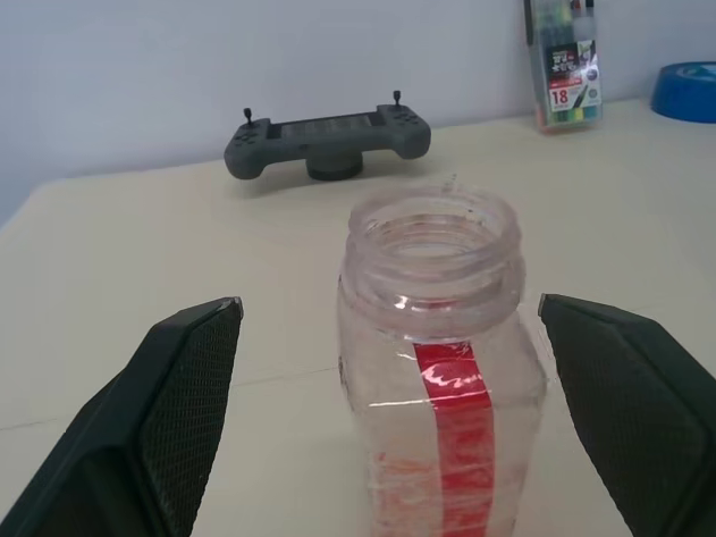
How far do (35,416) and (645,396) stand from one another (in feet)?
1.048

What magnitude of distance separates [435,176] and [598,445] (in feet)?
1.421

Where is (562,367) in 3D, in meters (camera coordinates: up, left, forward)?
(-0.021, -0.043, 0.094)

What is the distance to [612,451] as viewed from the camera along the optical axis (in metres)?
0.075

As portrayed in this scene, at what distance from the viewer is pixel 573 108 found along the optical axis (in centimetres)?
54.6

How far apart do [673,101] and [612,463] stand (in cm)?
66.1

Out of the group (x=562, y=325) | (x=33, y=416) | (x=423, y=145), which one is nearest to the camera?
(x=562, y=325)

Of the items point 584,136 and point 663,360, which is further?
point 584,136

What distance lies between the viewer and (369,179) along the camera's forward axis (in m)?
0.496

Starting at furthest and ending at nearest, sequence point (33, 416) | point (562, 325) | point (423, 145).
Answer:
point (423, 145) > point (33, 416) > point (562, 325)

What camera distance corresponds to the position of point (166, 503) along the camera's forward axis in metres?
0.063

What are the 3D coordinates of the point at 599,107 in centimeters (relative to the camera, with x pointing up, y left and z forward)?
(20.0, -29.9, 55.2)

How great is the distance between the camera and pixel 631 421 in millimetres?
70

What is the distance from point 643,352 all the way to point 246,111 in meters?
0.488

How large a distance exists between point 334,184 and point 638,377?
1.466 feet

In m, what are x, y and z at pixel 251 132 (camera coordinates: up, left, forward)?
(0.148, 0.115, 0.486)

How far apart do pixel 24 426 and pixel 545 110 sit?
0.597 m

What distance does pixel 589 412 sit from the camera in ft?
0.270

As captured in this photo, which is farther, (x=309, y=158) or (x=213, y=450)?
(x=309, y=158)

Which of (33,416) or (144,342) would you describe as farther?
(33,416)

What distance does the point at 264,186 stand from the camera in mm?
505

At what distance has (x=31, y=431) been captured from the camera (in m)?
0.259

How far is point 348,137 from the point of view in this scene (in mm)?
471
